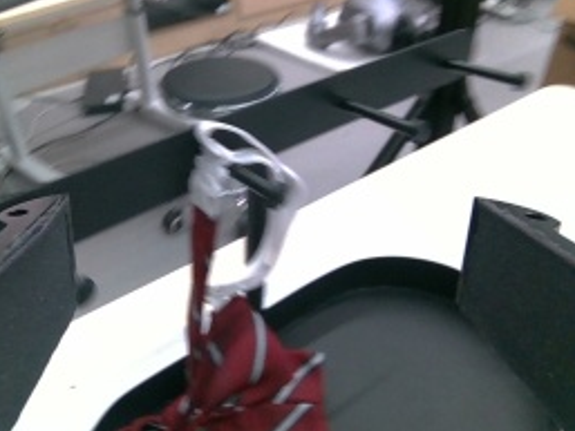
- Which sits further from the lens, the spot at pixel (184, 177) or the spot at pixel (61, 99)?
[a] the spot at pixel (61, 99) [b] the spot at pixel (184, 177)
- a
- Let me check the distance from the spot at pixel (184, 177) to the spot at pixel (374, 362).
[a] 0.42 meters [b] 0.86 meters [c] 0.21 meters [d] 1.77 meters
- c
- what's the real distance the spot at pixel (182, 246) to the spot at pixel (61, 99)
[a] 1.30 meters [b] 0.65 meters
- a
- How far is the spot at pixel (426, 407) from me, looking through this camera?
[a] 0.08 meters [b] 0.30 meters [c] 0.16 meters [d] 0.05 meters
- b
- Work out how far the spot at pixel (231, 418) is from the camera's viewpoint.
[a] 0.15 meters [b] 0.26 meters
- b
